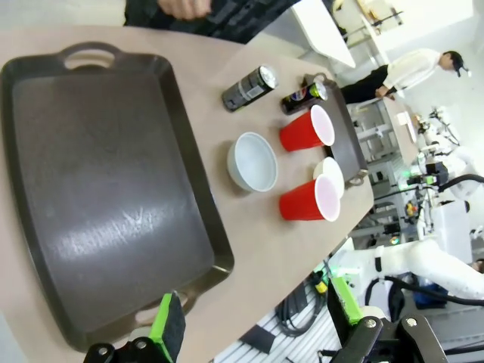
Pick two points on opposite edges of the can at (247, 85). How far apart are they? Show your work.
Real span ≈ 5.0 cm
Opposite edges: (242, 78), (256, 99)
Span in pixels = sqrt((256 - 242)^2 + (99 - 78)^2) = 25 px
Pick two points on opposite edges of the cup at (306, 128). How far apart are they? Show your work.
Real span ≈ 7.9 cm
Opposite edges: (304, 113), (309, 148)
Span in pixels = sqrt((309 - 304)^2 + (148 - 113)^2) = 35 px
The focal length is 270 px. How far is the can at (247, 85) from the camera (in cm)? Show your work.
Distance = focal length * real span / span in pixels = 270 * 5.0 / 25 = 54.0 cm
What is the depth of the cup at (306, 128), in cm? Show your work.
Distance = focal length * real span / span in pixels = 270 * 7.9 / 35 = 60.9 cm
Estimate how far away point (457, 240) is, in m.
2.404
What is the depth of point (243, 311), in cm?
47.9
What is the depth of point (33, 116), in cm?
28.9
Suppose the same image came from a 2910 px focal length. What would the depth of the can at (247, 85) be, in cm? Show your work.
Distance = focal length * real span / span in pixels = 2910 * 5.0 / 25 = 582.0 cm
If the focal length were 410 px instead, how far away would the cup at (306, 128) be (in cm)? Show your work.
Distance = focal length * real span / span in pixels = 410 * 7.9 / 35 = 92.5 cm
